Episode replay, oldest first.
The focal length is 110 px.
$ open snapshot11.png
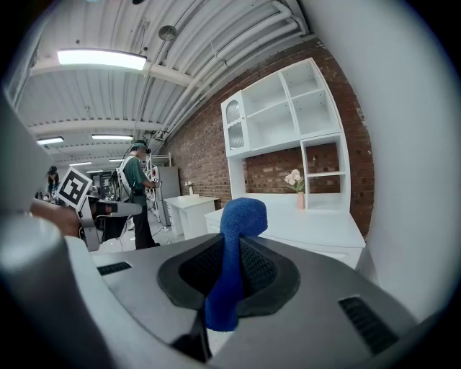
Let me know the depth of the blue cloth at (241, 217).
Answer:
108 mm
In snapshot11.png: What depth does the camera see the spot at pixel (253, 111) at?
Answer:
1024 mm
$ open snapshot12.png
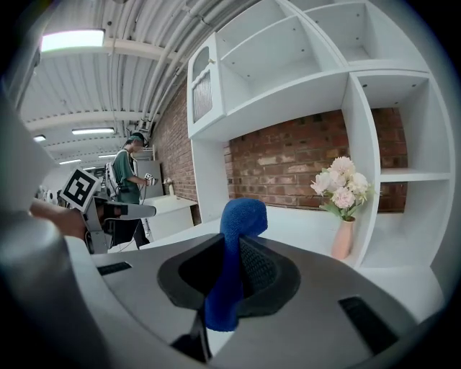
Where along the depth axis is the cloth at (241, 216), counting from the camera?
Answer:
109 mm
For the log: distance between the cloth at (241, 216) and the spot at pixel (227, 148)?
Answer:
773 mm
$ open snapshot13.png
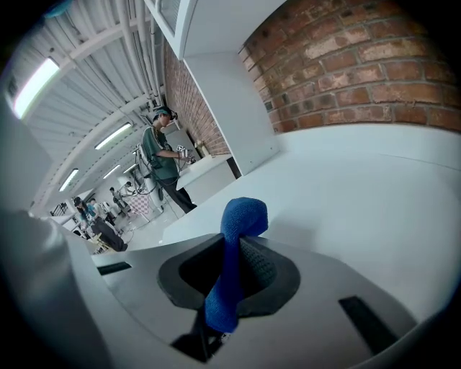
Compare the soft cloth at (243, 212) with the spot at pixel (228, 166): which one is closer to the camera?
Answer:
The soft cloth at (243, 212)
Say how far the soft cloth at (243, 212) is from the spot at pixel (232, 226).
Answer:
19 mm
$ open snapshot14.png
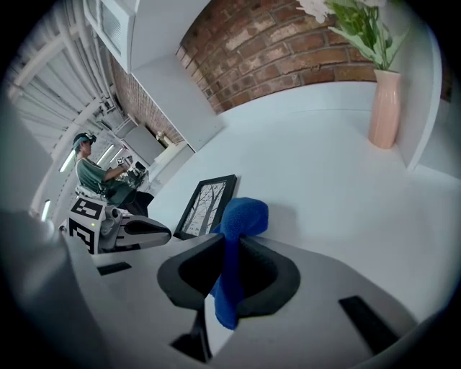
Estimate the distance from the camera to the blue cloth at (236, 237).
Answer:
98 mm
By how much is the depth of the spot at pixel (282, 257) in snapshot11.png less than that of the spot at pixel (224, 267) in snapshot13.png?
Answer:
30 mm
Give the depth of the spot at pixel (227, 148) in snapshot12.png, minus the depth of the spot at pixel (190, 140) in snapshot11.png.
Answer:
-1459 mm
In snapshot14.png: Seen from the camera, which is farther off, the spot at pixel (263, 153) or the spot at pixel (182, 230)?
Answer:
The spot at pixel (263, 153)
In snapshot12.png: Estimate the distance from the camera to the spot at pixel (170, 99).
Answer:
1639 mm
